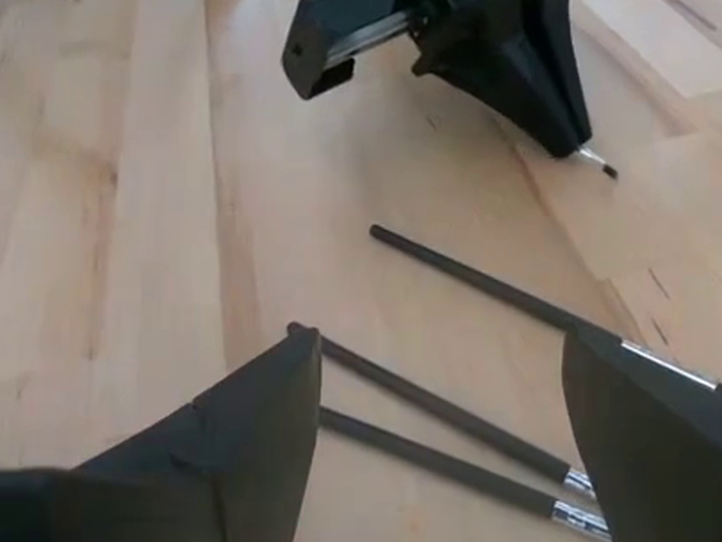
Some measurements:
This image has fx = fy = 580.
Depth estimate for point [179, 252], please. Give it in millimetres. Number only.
244
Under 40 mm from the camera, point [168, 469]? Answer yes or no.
No
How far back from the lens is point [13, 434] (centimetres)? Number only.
19.9
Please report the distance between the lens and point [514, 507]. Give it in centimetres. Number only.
16.4
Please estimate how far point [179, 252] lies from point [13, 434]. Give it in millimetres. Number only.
87
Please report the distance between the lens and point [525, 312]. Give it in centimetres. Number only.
20.5
